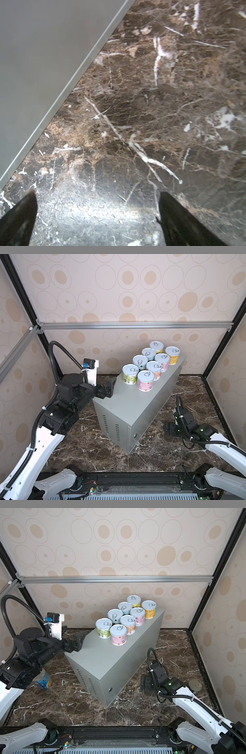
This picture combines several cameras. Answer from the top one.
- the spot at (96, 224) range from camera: 7 inches
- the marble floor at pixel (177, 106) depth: 8 inches
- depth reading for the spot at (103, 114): 8 inches
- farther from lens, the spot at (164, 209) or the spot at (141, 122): the spot at (141, 122)
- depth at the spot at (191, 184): 8 inches
